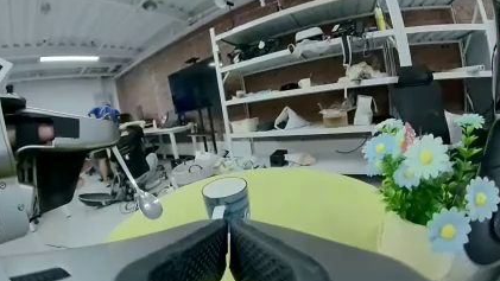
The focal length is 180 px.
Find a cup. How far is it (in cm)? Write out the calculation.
Position in the image: (226, 199)
Opposite edges: (205, 204), (248, 195)
Size in pixels = sqrt((248 - 205)^2 + (204 - 195)^2) = 44 px
True size ≈ 7.6 cm
Distance = focal length * true size / size in pixels = 180 * 7.6 / 44 = 31.1 cm
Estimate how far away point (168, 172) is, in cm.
330.8
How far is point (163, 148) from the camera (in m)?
4.65
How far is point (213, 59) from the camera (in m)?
2.84
